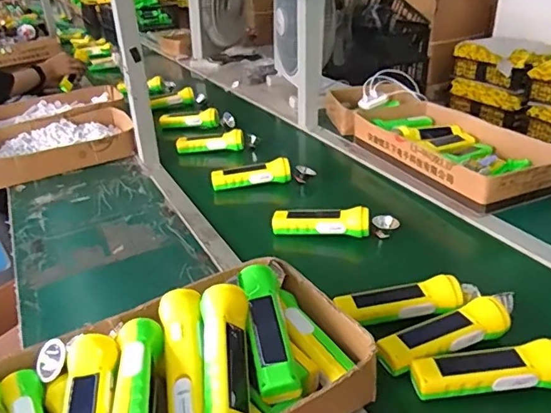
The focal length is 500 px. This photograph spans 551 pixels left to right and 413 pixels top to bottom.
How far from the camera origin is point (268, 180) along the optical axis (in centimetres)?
102.5

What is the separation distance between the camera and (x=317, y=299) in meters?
0.599

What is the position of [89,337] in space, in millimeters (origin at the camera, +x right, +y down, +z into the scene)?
(-201, 142, 525)

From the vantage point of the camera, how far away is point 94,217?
944mm

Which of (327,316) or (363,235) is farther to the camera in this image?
(363,235)

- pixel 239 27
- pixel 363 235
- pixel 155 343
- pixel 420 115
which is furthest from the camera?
pixel 239 27

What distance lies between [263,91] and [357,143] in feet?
1.950

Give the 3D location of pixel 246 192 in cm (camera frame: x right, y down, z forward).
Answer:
(-6.2, -3.0, 104.3)

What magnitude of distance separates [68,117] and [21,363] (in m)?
0.873

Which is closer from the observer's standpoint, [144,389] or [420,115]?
[144,389]

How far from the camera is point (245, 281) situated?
1.924 feet

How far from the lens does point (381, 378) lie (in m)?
0.588

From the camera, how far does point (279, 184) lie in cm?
104.0

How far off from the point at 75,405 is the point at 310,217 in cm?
50.1

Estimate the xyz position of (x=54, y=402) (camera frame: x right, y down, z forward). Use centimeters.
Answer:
(-23.2, 20.6, 50.8)

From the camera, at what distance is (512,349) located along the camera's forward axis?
22.52 inches

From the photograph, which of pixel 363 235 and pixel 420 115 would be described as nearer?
pixel 363 235

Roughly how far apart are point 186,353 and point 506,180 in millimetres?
637

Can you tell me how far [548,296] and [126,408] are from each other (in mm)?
724

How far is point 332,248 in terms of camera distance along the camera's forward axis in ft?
2.831

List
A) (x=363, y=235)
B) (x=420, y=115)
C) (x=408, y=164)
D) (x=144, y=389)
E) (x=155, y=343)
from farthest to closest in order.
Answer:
(x=420, y=115), (x=408, y=164), (x=363, y=235), (x=155, y=343), (x=144, y=389)

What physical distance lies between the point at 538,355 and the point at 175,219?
61.3 cm

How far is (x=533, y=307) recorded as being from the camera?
0.873 m
